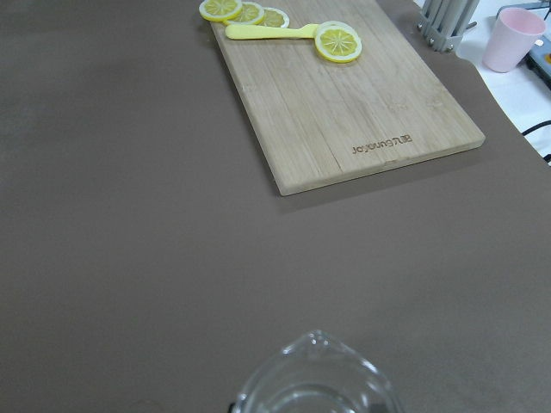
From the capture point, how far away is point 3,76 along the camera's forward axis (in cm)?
46.5

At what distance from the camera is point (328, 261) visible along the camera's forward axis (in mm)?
364

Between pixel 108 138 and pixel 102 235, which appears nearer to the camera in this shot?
pixel 102 235

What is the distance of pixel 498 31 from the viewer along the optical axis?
652 mm

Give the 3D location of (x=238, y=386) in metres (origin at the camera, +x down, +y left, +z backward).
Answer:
(0.138, 0.029, -0.302)

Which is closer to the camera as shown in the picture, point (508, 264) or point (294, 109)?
point (508, 264)

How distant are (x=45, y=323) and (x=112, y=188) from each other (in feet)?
0.447

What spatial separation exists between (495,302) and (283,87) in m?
0.312

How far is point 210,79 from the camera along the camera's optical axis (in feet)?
1.597

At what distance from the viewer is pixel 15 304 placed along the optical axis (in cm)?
32.4

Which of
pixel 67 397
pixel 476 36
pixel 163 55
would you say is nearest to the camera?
pixel 67 397

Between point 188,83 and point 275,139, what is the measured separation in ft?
0.474

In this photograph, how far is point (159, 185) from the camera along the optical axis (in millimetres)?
397

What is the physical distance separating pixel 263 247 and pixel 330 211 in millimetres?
77

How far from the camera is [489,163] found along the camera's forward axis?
44.2cm

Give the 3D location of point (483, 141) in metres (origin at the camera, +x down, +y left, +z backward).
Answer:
(-0.071, -0.231, -0.444)

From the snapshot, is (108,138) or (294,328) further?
(108,138)

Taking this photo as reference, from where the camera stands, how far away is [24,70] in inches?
18.58

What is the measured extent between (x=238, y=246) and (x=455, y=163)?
258 mm

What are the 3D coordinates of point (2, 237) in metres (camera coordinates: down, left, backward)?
(0.029, 0.245, -0.354)

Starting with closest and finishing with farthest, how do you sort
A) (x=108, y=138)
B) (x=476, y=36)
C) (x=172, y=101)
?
(x=108, y=138) < (x=172, y=101) < (x=476, y=36)

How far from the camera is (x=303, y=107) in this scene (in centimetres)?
44.8

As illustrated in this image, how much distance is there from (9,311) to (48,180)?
0.132 metres
